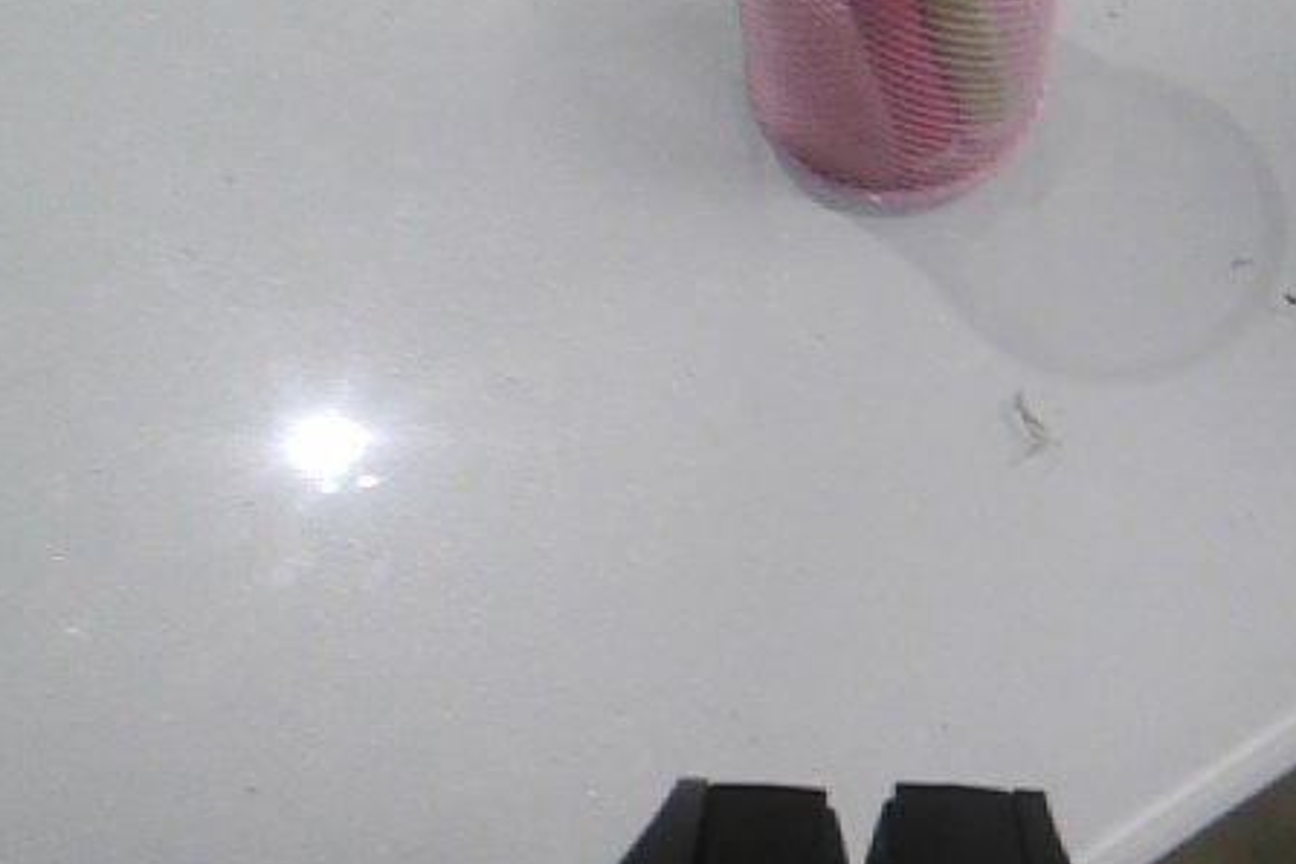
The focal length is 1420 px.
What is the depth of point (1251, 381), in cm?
35.5
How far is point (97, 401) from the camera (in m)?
0.36
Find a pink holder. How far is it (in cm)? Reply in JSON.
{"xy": [894, 50], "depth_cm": 31.7}
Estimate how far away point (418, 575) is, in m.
0.35
